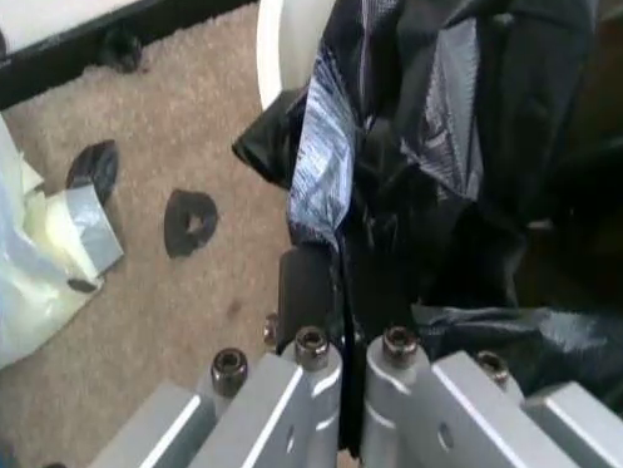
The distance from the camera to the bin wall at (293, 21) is 23.6 centimeters.
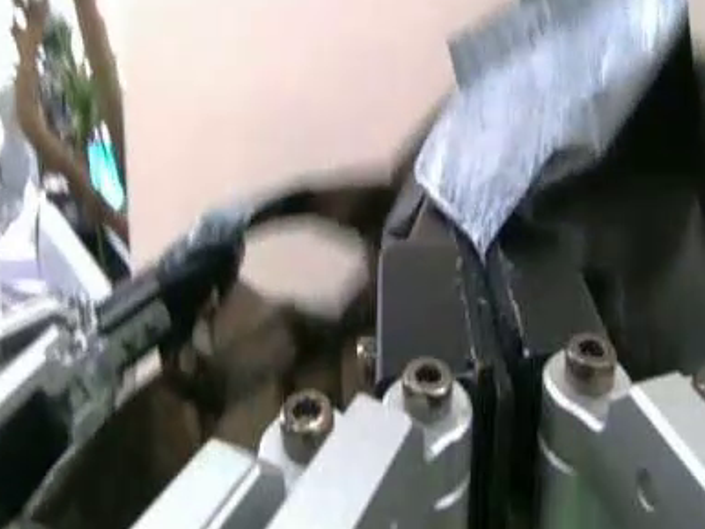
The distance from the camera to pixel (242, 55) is 65.4 centimeters.
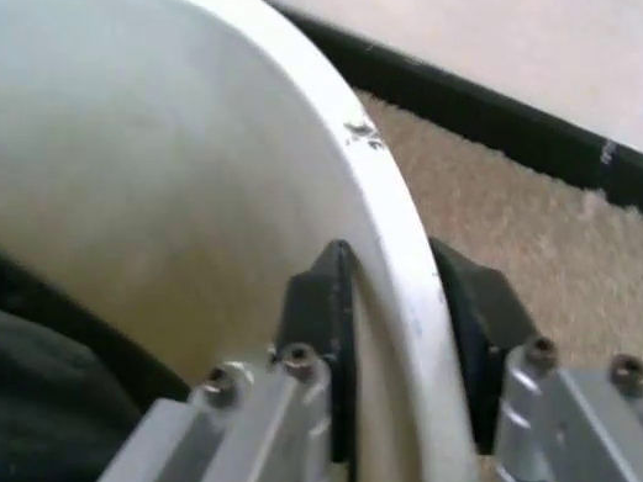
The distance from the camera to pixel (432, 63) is 39.3 centimeters.
